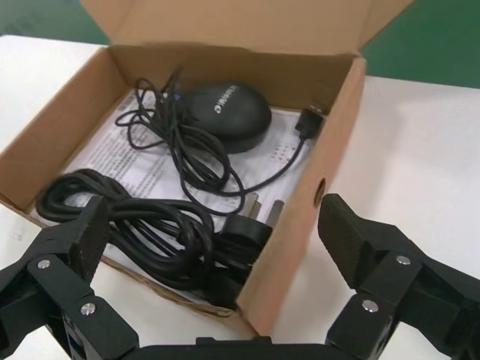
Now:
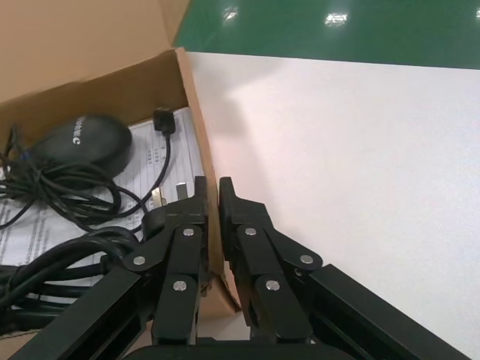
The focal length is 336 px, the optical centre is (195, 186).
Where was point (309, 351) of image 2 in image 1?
on the gripper
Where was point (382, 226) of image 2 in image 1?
hidden
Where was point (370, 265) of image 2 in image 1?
hidden
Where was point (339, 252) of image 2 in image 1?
hidden
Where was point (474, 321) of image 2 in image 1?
out of view
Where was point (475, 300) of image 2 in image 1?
out of view
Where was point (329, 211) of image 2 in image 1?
hidden
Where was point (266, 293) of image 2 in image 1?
on the gripper
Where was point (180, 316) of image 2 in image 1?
on the gripper
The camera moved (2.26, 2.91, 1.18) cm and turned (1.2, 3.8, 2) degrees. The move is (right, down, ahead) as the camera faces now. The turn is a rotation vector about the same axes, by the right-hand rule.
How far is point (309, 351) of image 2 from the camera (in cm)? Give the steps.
Match in image 1: it moves with the camera, so can't triangulate
Depth ≈ 6.7 cm
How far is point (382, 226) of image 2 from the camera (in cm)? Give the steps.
Match in image 1: hidden, so can't triangulate
Depth ≈ 21.7 cm
